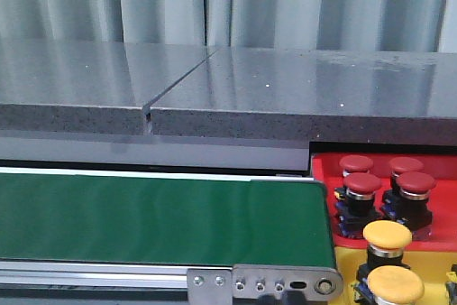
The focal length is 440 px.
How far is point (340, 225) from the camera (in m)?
0.473
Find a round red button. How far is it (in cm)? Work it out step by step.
Pixel: (359, 182)
Endpoints: (343, 183), (380, 183)
Span in pixels = 380 − 343 = 37 px
True span ≈ 3.6 cm
Distance from the camera = focal length × true span / span in pixels = 440 × 3.6 / 37 = 42.8 cm
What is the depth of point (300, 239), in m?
0.359
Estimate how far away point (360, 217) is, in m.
0.453
